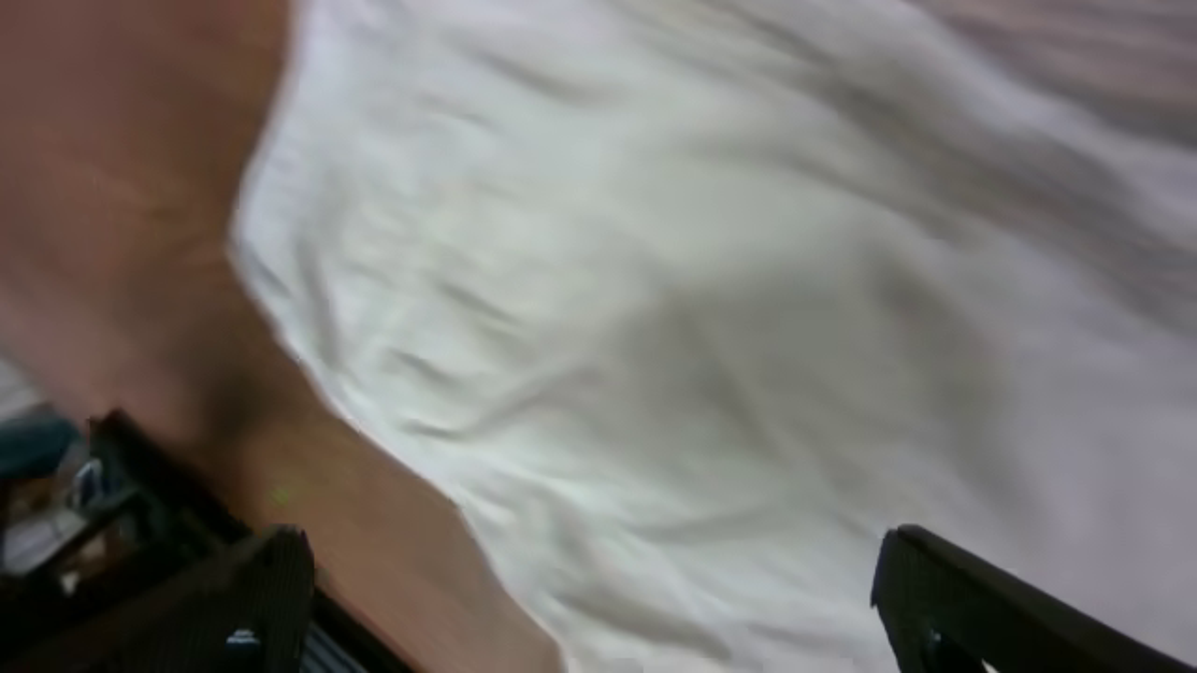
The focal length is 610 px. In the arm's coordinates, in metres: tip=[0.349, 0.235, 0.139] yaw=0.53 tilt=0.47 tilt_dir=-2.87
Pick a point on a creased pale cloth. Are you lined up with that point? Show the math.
Creased pale cloth: at (711, 301)
Going straight down, the gripper lands at: (765, 329)
Error right in the image: about -0.018 m
Error up in the image: about 0.008 m
Image right, in the arm's axes = (cos(yaw), sin(yaw)) = (cos(0.53), sin(0.53)) = (0.863, 0.506)
Image up, in the arm's axes = (-sin(yaw), cos(yaw)) = (-0.506, 0.863)
Move = error right * image right + error up * image up = -0.018 * (0.863, 0.506) + 0.008 * (-0.506, 0.863) = (-0.020, -0.002) m
New position = tip + move = (0.349, 0.235) + (-0.020, -0.002) = (0.329, 0.233) m
Length of the move = sqrt((-0.020)^2 + (-0.002)^2) = 0.02010 m
Lined up (within 0.02 m)? 0.02010 >= 0.02, so no
